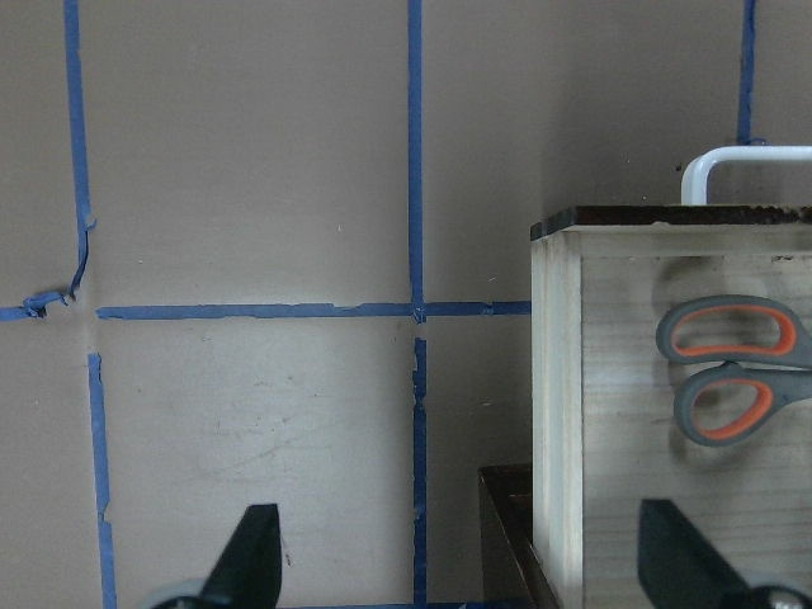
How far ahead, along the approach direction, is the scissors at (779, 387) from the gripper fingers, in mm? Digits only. 173
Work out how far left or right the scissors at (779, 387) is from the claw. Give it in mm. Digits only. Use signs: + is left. -195
